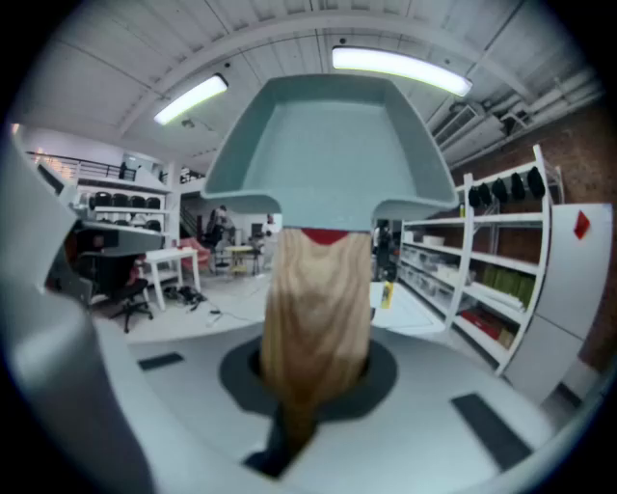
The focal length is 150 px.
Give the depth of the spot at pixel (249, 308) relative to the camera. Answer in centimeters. It's 195.7 cm away.
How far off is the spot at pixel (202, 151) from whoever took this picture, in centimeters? Roughly 265.3 cm.
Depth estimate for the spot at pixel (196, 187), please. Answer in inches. Close to 215.7 in.
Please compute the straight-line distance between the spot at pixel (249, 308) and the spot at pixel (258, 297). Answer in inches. Around 14.3 in.
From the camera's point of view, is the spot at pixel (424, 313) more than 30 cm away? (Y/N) Y
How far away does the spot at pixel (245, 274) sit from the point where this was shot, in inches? Estimated at 134.5 in.
